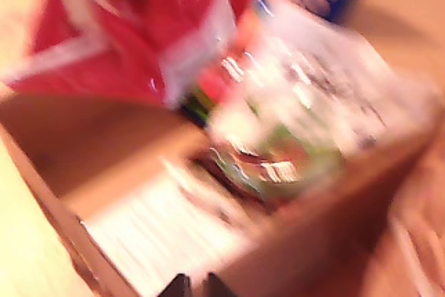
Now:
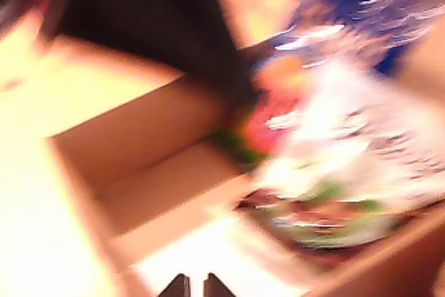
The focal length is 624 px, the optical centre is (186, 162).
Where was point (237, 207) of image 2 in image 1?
[187, 163]
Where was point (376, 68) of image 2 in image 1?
[319, 10]
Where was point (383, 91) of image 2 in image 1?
[326, 33]
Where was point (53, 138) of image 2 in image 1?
out of view
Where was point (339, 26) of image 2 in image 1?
out of view
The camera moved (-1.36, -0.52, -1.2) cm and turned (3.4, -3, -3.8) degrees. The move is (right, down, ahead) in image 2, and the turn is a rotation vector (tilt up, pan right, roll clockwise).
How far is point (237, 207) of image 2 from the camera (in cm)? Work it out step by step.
Same point in image 1: (187, 163)
Lens distortion: small
Corrected for the turn = (187, 163) rotated by (-3.4, 3, 3.8) degrees = (218, 201)
Shift in x = 218 − 237 = -19 px
Pixels from centre = 218 − 186 = 32 px
Depth = (focal length × move right − pixels from centre × move ahead) / shift = (624 × (-1.36) − 32 × (-1.2)) / (-19) = (-848.64 − (-38.4)) / (-19) = -810.24 / (-19) = 42.6 cm
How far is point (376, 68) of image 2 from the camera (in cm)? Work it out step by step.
Same point in image 1: (319, 10)
Lens distortion: small
Corrected for the turn = (319, 10) rotated by (-3.4, 3, 3.8) degrees = (360, 57)
Shift in x = 360 − 376 = -16 px
Pixels from centre = 360 − 186 = 174 px
Depth = (focal length × move right − pixels from centre × move ahead) / shift = (624 × (-1.36) − 174 × (-1.2)) / (-16) = (-848.64 − (-208.8)) / (-16) = -639.84 / (-16) = 40.0 cm
